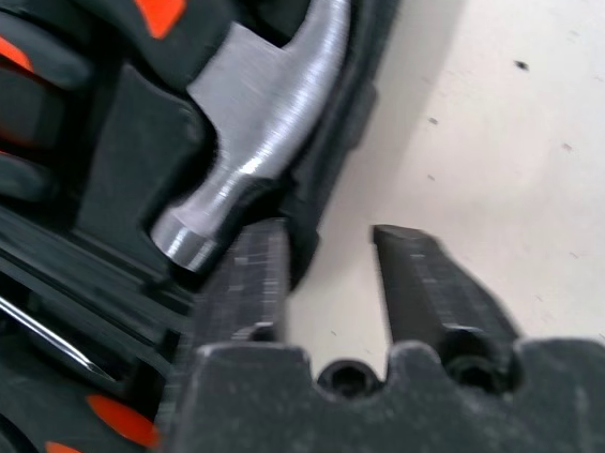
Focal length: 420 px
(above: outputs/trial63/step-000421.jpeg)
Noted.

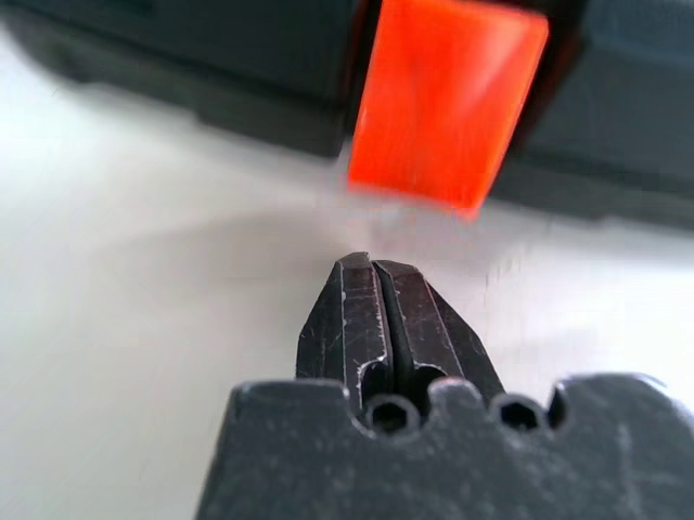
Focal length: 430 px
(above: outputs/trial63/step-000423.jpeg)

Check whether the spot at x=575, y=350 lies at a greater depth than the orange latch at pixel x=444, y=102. Yes.
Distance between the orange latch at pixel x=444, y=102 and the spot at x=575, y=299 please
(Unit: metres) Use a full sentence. The distance of the orange latch at pixel x=444, y=102 from the spot at x=575, y=299 is about 0.071 metres.
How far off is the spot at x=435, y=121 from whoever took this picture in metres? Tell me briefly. The spot at x=435, y=121 sits 0.075 metres from the camera.
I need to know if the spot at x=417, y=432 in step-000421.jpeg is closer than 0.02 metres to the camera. No.
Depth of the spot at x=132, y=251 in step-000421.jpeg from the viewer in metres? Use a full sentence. The camera is separated from the spot at x=132, y=251 in step-000421.jpeg by 0.118 metres.
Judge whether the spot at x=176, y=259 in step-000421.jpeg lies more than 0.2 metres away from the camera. No.
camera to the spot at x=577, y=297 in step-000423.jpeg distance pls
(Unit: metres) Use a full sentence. The spot at x=577, y=297 in step-000423.jpeg has a depth from the camera of 0.114 metres.
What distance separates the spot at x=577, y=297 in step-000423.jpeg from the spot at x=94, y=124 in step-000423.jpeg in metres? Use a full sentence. The real-world distance between the spot at x=577, y=297 in step-000423.jpeg and the spot at x=94, y=124 in step-000423.jpeg is approximately 0.140 metres.
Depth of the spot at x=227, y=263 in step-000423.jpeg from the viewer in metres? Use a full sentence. The depth of the spot at x=227, y=263 in step-000423.jpeg is 0.106 metres.
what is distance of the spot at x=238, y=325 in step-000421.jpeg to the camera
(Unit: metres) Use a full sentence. Seen from the camera, the spot at x=238, y=325 in step-000421.jpeg lies at a depth of 0.065 metres.
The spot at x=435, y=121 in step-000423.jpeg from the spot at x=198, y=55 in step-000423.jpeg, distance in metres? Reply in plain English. Straight-line distance, the spot at x=435, y=121 in step-000423.jpeg to the spot at x=198, y=55 in step-000423.jpeg: 0.051 metres.
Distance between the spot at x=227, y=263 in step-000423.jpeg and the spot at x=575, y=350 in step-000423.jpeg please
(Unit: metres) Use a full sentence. A string stretched from the spot at x=227, y=263 in step-000423.jpeg to the spot at x=575, y=350 in step-000423.jpeg would measure 0.091 metres.
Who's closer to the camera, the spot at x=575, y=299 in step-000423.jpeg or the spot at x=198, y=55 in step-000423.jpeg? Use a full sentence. When the spot at x=575, y=299 in step-000423.jpeg and the spot at x=198, y=55 in step-000423.jpeg are compared by distance to the camera, the closer is the spot at x=198, y=55 in step-000423.jpeg.
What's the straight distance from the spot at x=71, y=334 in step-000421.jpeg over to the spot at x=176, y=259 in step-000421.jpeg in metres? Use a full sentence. The vector from the spot at x=71, y=334 in step-000421.jpeg to the spot at x=176, y=259 in step-000421.jpeg has a length of 0.057 metres.
